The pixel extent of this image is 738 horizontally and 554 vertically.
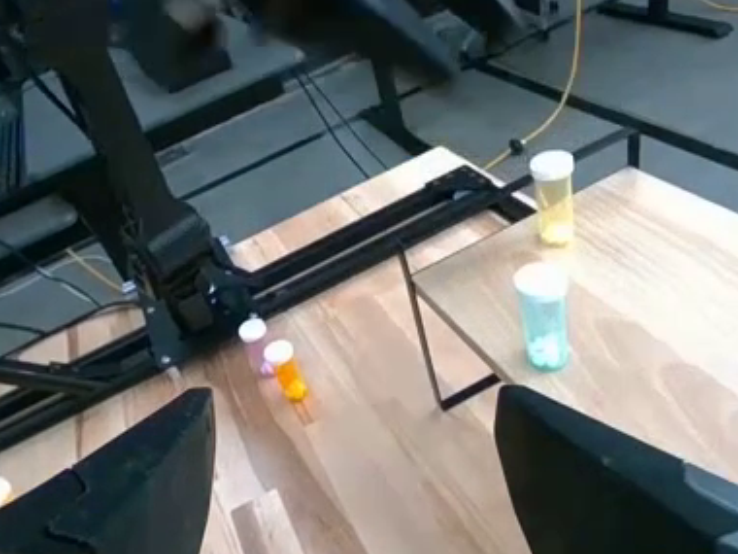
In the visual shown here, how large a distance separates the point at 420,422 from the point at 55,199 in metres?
0.761

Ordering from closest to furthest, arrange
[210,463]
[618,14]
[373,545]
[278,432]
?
1. [210,463]
2. [373,545]
3. [278,432]
4. [618,14]

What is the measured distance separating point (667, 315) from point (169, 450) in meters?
0.365

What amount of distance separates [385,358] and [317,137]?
8.632ft

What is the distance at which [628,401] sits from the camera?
0.343 meters

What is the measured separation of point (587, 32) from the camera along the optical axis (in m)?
3.271

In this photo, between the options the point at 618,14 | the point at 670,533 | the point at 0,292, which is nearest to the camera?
the point at 670,533

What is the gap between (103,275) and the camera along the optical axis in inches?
38.80

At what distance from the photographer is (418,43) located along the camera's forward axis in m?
0.232

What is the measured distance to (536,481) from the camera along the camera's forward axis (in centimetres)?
9.3

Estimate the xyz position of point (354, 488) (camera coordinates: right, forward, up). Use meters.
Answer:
(-0.013, 0.513, -0.174)

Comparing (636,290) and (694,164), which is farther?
(694,164)

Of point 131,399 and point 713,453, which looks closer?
point 713,453

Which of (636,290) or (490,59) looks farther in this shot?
(490,59)

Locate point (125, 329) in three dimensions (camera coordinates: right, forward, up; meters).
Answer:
(-0.307, 0.765, -0.066)

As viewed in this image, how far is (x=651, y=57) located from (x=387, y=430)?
2824mm

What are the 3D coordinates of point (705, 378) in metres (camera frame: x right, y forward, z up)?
(0.174, 0.344, -0.053)

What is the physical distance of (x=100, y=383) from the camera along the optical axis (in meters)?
0.664

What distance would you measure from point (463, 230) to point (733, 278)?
0.385 m

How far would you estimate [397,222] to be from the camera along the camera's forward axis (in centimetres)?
78.9

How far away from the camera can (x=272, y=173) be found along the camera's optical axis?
2.943 meters

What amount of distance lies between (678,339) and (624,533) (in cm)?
32.7

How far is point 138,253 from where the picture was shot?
2.028ft
